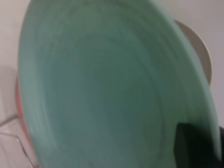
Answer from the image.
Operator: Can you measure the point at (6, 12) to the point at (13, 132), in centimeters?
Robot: 19.3
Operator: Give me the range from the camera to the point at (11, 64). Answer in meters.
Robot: 0.338
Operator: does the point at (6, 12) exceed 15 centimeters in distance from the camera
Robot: Yes
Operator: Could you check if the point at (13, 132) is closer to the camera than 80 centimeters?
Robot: Yes
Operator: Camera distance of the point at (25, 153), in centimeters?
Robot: 32.5
